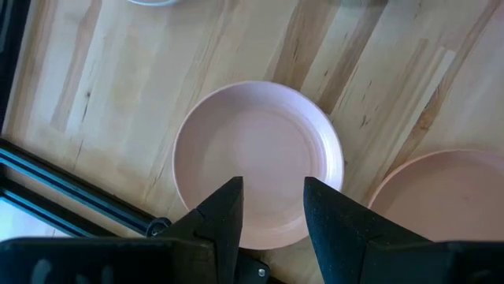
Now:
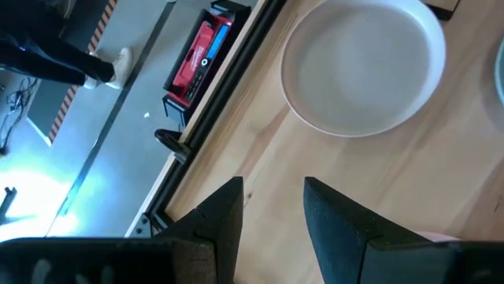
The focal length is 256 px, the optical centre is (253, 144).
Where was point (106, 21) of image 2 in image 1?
out of view
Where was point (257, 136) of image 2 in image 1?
[79, 26]
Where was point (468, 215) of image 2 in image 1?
[277, 64]
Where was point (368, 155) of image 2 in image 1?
[191, 25]
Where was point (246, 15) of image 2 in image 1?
out of view
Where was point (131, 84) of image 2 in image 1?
out of view
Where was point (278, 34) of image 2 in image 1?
out of view
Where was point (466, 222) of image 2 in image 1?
[275, 70]
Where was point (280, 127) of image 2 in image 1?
[101, 10]
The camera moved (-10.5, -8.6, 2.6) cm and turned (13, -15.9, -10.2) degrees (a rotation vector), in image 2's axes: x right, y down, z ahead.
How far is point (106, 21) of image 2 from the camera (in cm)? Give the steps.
Same point in image 1: out of view, so can't triangulate
Depth ≈ 201.1 cm
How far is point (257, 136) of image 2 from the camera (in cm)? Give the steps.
Same point in image 1: (79, 26)
Lens distortion: small
Corrected for the turn = (79, 26) rotated by (-13, 15.9, 10.2) degrees = (191, 83)
Disparity in x = 191 − 257 = -66 px
Pixels from centre = 191 − 253 = -62 px
Depth = (focal length × move right − pixels from centre × move ahead) ÷ disparity = (256 × (-10.5) − (-62) × 2.6) ÷ (-66) = (-2688 − (-161.2)) ÷ (-66) = -2526.8 ÷ (-66) = 38.3 cm
